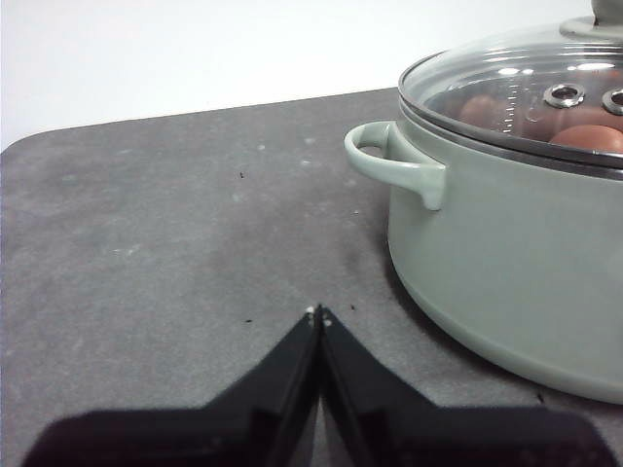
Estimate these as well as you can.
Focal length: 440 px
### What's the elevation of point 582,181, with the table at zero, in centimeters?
12.8 centimetres.

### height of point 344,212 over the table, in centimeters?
0.0 centimetres.

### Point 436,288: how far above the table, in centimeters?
4.5 centimetres.

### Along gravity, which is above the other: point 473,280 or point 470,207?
Point 470,207.

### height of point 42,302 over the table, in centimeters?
0.0 centimetres.

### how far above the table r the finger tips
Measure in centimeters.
11.8 centimetres.

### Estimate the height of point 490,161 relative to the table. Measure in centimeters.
12.7 centimetres.

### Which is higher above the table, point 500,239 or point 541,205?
Point 541,205.

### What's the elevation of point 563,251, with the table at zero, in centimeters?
9.6 centimetres.

